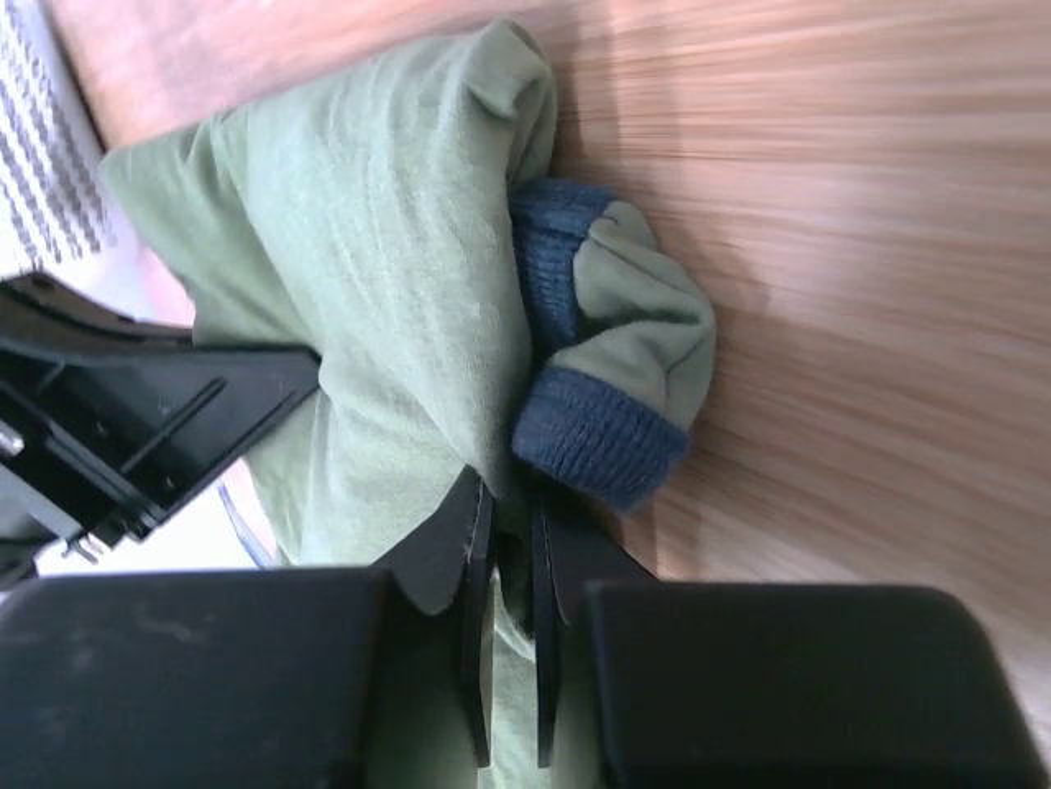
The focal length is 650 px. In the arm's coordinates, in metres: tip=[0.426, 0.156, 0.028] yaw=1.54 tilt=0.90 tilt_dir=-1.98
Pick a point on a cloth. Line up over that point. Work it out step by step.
Cloth: at (330, 214)
Spot straight below the gripper: (559, 448)
Error right in the image: about -0.050 m
Error up in the image: about 0.051 m
Image right, in the arm's axes = (cos(yaw), sin(yaw)) = (cos(1.54), sin(1.54)) = (0.031, 1.000)
Image up, in the arm's axes = (-sin(yaw), cos(yaw)) = (-1.000, 0.031)
Move = error right * image right + error up * image up = -0.050 * (0.031, 1.000) + 0.051 * (-1.000, 0.031) = (-0.053, -0.048) m
Target = tip + move = (0.426, 0.156) + (-0.053, -0.048) = (0.373, 0.108) m
Distance to move = sqrt((-0.053)^2 + (-0.048)^2) = 0.072 m
Lined up before moving (within 0.02 m)? 0.072 >= 0.02, so no
